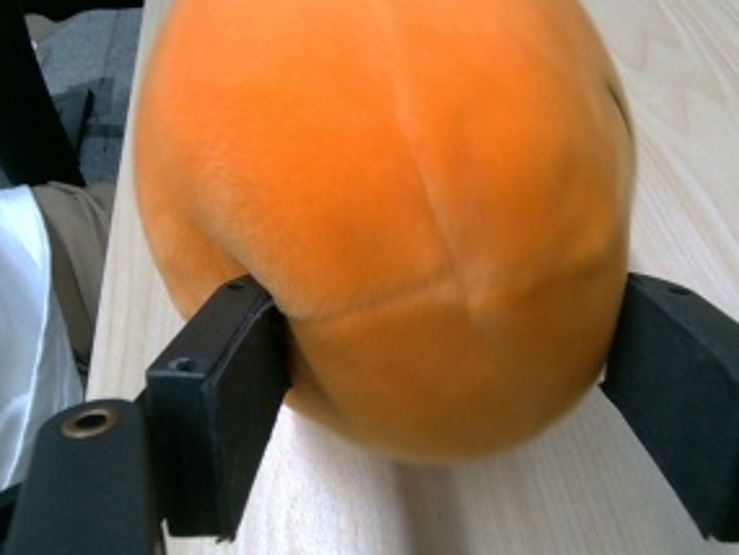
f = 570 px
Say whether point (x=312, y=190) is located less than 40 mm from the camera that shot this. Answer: Nope.
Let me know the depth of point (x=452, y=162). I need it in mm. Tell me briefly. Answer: Maybe 76 mm.
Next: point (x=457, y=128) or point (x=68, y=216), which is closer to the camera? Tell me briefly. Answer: That would be point (x=457, y=128).
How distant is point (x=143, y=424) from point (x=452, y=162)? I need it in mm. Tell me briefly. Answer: It comes to 51 mm.
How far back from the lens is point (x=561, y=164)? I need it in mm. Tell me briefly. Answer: Somewhere near 78 mm.
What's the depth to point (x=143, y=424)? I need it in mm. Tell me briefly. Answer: 67 mm.
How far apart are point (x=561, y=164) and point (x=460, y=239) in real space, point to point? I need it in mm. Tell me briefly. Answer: Somewhere around 18 mm.
